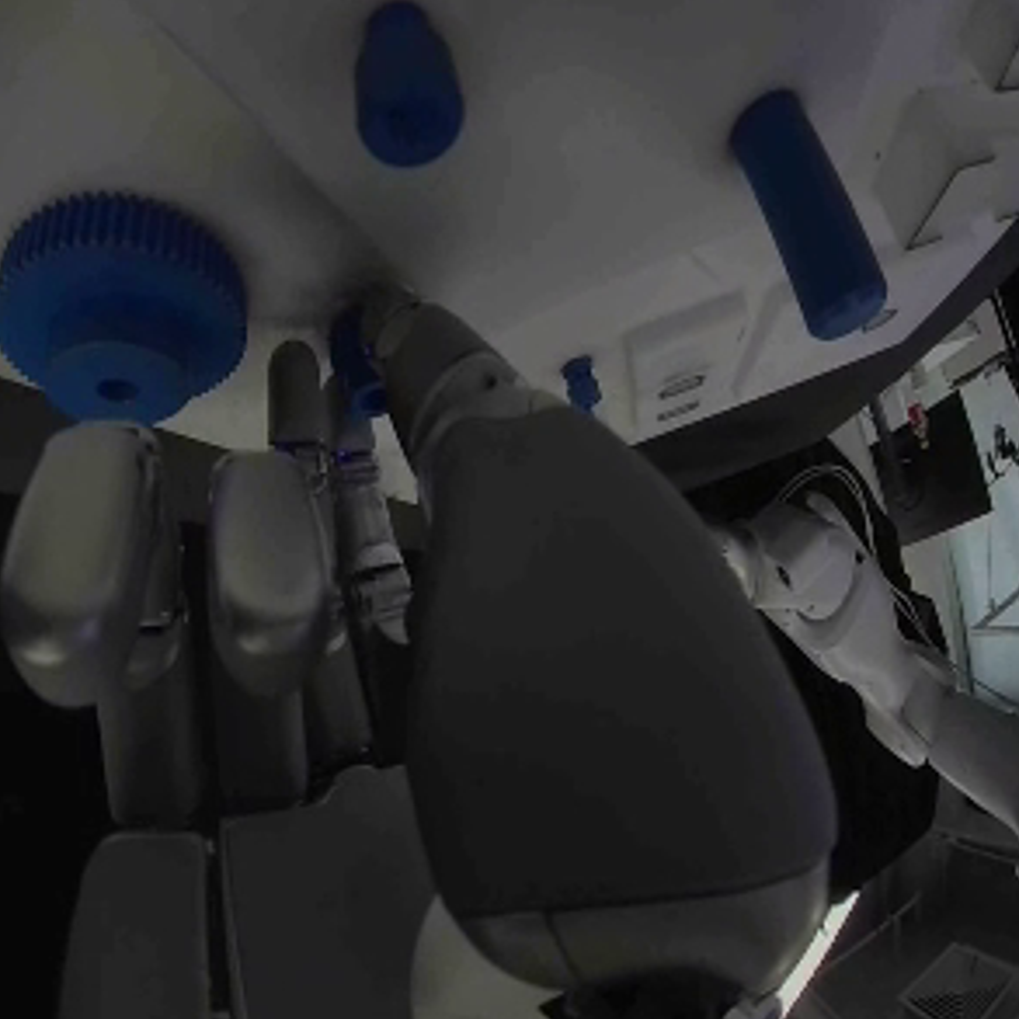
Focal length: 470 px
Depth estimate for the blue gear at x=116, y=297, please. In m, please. 0.081 m
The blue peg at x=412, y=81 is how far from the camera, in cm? 4.9 cm
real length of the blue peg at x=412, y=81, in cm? 2.0 cm
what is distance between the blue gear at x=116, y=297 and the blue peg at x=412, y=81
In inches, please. 2.9 in
